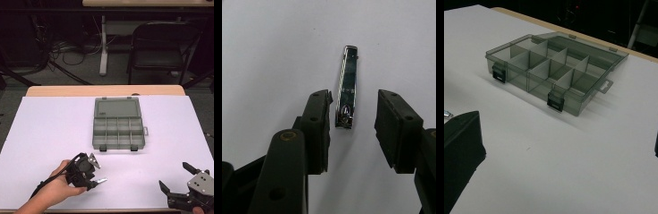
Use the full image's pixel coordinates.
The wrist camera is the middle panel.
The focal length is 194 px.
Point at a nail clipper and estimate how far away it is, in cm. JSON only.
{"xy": [347, 86], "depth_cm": 12.8}
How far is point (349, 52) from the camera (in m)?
0.133
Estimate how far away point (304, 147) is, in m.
0.068
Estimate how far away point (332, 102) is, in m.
0.134
